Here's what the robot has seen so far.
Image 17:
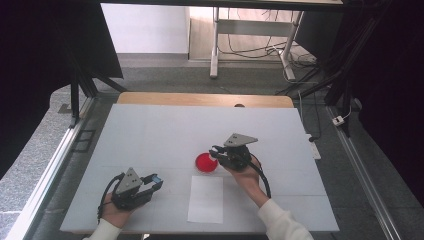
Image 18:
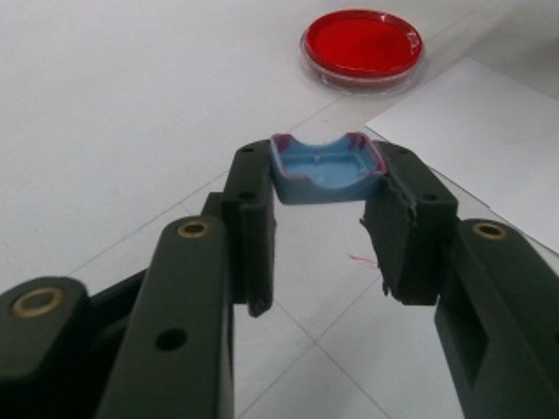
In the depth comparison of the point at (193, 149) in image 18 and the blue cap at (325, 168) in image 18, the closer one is the blue cap at (325, 168) in image 18.
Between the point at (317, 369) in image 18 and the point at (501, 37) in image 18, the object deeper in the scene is the point at (501, 37) in image 18.
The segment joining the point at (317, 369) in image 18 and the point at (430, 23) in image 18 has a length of 26.5 cm.
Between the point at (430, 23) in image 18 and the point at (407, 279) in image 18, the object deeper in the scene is the point at (430, 23) in image 18.
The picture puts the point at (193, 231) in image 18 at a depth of 8.1 cm.
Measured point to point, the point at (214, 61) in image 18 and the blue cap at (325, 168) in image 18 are 17.8 cm apart.
